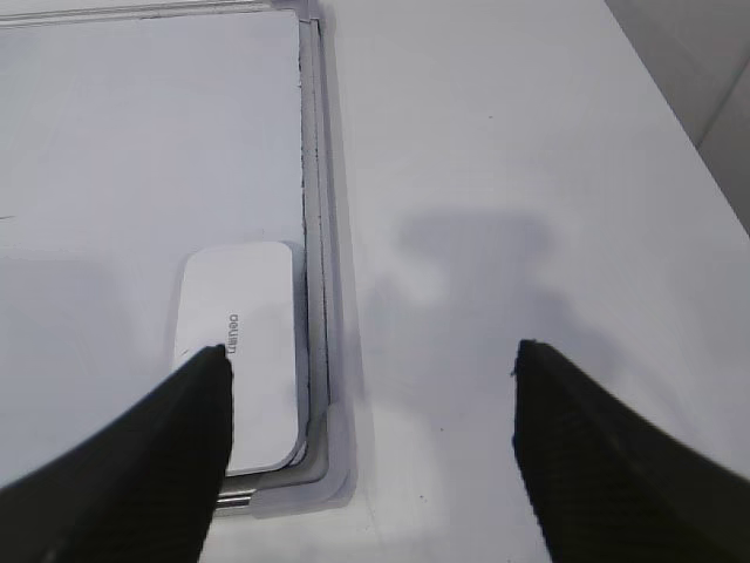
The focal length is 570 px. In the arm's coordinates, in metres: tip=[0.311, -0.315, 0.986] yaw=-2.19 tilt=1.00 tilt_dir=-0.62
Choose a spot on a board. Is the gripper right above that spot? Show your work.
Board: pixel (223, 141)
Going straight down, the gripper lands at: (365, 528)
Offset right in the image: about -0.105 m
Offset up in the image: about 0.274 m
Image right, in the arm's axes = (cos(yaw), sin(yaw)) = (cos(-2.19), sin(-2.19)) = (-0.580, -0.814)
Image up, in the arm's axes = (-sin(yaw), cos(yaw)) = (0.814, -0.580)
Move = offset right * image right + offset up * image up = -0.105 * (-0.580, -0.814) + 0.274 * (0.814, -0.580) = (0.284, -0.073) m
New position = tip + move = (0.311, -0.315) + (0.284, -0.073) = (0.595, -0.388) m
Length of the move = sqrt(0.284^2 + (-0.073)^2) = 0.293 m
Lined up (within 0.02 m)? 0.293 >= 0.02, so no
